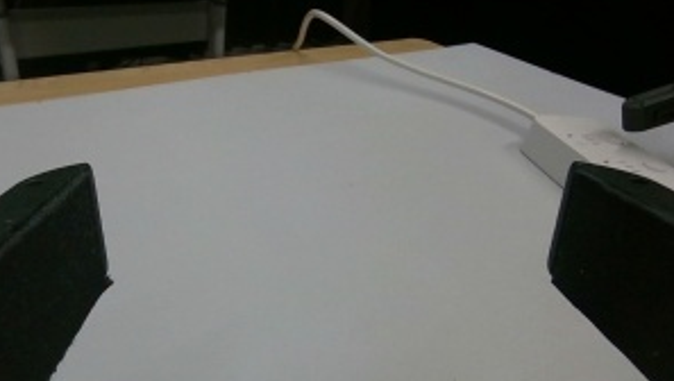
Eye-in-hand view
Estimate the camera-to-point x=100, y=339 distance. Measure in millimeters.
~207 mm
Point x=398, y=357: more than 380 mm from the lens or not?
Nope
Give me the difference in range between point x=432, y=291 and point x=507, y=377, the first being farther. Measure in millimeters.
~43 mm
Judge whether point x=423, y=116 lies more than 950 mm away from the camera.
Nope
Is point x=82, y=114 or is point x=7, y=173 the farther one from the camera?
Point x=82, y=114
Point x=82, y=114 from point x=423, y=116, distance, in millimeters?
~308 mm
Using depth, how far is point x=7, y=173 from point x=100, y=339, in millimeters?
~162 mm
